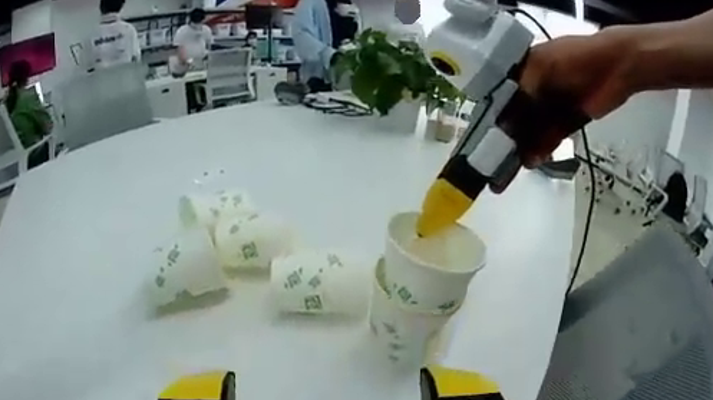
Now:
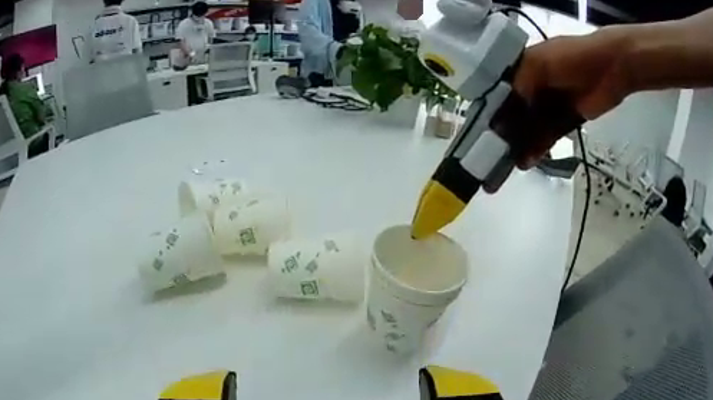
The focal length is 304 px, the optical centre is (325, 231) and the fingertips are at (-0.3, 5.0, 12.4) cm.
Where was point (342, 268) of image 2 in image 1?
[345, 282]
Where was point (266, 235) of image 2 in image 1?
[268, 250]
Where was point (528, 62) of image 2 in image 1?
[534, 61]
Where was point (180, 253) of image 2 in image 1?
[181, 269]
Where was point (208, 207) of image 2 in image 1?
[209, 220]
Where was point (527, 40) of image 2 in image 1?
[532, 39]
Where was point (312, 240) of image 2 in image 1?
[314, 254]
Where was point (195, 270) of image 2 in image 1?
[197, 285]
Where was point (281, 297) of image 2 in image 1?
[285, 311]
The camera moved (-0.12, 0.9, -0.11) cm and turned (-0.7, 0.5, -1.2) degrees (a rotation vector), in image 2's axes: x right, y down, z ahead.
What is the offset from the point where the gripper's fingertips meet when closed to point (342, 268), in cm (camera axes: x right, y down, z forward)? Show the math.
Same point in image 1: (345, 282)
Lens distortion: too large to triangulate
Depth by eye ≈ 25.8 cm
Right of the camera = (x − centre x) × depth / focal length = (342 − 325) × 25.8 / 304 = 1.4 cm
Down from the camera = (y − centre y) × depth / focal length = (268 − 231) × 25.8 / 304 = 3.1 cm
Offset = (right, down, depth) − fingertips = (1.4, 3.1, 25.8) − (-0.3, 5.0, 12.4) = (1.7, -1.9, 13.4) cm
Between the fingers? no
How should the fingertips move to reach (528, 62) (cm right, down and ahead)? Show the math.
Same point in image 1: (534, 61)
Lens distortion: too large to triangulate
Depth by eye ≈ 15.8 cm
Right of the camera ≈ 14.9 cm
Down from the camera ≈ -12.4 cm
Offset = (right, down, depth) − fingertips = (14.9, -12.4, 15.8) − (-0.3, 5.0, 12.4) = (15.2, -17.4, 3.4) cm
Between the fingers? no
